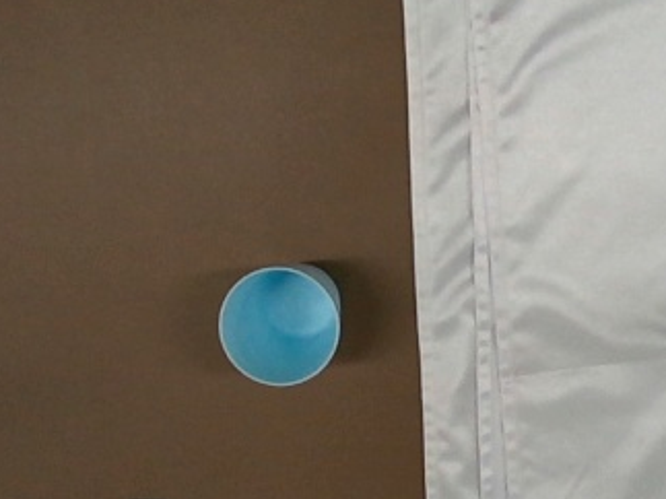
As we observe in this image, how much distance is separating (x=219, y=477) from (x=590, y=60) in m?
0.41

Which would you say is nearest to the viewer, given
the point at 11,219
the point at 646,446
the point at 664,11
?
the point at 664,11

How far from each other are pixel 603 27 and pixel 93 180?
0.38 meters

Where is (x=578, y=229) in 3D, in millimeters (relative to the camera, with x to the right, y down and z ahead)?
(177, -14, 559)

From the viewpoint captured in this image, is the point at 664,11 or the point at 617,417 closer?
the point at 664,11

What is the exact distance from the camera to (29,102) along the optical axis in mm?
603

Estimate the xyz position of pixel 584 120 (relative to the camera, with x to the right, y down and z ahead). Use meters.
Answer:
(0.178, -0.092, 0.548)

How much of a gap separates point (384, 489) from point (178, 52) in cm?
35.3

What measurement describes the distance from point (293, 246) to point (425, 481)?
7.95 inches

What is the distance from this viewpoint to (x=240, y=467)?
24.33 inches

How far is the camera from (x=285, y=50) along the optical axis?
22.58 inches

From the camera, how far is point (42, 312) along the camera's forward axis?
2.042 feet

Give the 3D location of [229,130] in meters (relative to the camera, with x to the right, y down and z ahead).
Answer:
(-0.071, -0.085, 0.587)

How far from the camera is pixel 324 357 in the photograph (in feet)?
1.71

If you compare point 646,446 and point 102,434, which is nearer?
point 646,446

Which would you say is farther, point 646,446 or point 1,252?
point 1,252

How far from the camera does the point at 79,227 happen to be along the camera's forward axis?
611 millimetres

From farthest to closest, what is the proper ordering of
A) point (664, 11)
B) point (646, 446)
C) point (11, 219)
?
point (11, 219), point (646, 446), point (664, 11)

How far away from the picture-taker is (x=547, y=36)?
0.54m

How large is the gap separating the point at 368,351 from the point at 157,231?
175 mm

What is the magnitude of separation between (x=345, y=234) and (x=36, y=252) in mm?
225

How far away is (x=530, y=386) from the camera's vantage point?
57.9 cm

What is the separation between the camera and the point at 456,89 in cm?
55.9
